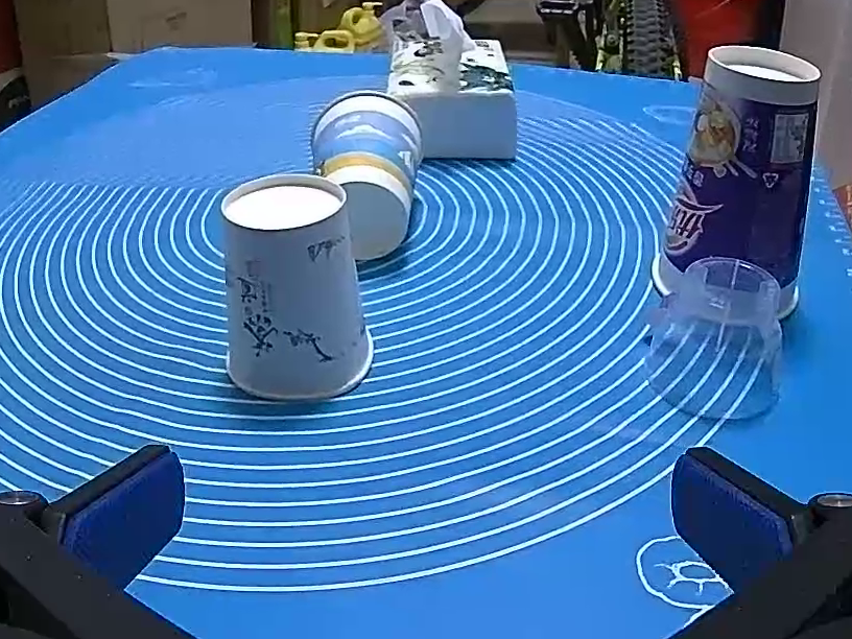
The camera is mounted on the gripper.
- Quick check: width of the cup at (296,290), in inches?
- The cup at (296,290): about 2.1in.
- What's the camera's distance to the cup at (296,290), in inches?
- Depth: 11.8in.
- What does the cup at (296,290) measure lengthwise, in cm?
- Maybe 9.6cm.
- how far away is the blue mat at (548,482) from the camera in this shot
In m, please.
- 0.280m.
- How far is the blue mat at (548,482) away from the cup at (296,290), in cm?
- approx 12.1cm
